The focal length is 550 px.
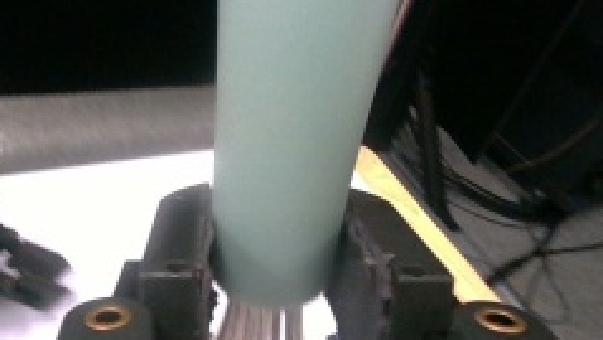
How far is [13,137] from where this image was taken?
1289mm

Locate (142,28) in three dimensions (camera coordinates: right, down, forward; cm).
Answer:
(-41.4, -36.8, 140.8)

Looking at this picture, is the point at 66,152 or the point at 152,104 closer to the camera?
the point at 66,152

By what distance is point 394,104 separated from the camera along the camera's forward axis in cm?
162.2

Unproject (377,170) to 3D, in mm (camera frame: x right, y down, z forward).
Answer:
(80, 1, 621)

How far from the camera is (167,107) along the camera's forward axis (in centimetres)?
154.1

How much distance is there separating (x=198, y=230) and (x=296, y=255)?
17mm

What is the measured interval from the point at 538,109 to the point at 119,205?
136.7 cm

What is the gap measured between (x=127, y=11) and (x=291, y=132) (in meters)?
1.396

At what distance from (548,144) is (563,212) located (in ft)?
0.916

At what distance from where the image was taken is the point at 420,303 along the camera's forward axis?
0.250 ft

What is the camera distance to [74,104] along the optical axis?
1.440 m

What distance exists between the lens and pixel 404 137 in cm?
173.2

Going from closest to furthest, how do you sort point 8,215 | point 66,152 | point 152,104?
point 8,215
point 66,152
point 152,104

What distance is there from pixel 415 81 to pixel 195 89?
0.632 meters

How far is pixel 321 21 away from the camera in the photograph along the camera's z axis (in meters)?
0.072

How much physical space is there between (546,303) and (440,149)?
20.13 inches

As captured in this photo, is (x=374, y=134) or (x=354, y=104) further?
(x=374, y=134)

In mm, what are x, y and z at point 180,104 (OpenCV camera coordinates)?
(-352, -190, 1570)

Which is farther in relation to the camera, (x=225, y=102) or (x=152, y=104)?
(x=152, y=104)

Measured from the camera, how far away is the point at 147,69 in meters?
1.503

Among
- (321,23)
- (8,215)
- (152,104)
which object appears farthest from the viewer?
(152,104)

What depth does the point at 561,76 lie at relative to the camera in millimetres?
1510
